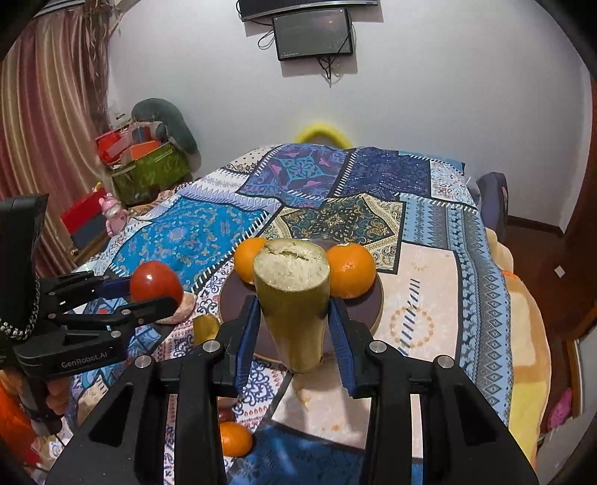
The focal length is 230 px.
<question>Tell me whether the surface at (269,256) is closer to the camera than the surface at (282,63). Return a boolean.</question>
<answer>True</answer>
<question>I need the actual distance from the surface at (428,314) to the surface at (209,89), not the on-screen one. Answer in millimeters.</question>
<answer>Approximately 1595mm.</answer>
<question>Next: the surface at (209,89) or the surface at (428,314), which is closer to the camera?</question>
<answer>The surface at (428,314).</answer>
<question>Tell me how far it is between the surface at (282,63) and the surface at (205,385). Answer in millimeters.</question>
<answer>Approximately 1411mm.</answer>
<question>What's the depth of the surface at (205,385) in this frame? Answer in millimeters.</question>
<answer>Approximately 57mm.</answer>
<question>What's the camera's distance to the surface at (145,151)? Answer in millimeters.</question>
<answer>Approximately 1182mm.</answer>
